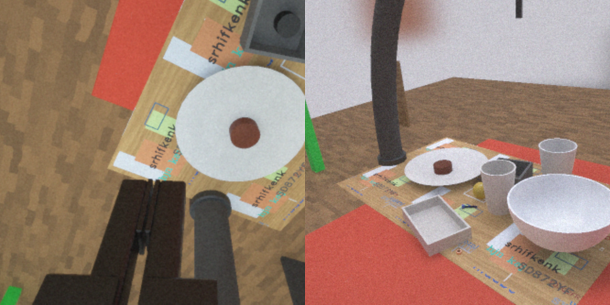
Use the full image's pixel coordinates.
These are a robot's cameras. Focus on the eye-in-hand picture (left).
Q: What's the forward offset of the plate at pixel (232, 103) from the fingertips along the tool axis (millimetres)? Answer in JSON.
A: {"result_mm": 378}
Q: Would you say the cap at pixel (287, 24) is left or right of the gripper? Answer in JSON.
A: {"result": "right"}
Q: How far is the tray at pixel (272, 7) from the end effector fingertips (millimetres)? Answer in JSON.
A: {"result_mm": 398}
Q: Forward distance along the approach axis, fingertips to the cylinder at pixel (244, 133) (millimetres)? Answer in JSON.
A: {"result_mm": 358}
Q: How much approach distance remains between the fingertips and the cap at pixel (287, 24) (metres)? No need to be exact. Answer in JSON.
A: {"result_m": 0.36}
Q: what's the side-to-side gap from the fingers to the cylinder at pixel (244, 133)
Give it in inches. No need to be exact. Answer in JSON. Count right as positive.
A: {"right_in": 4}
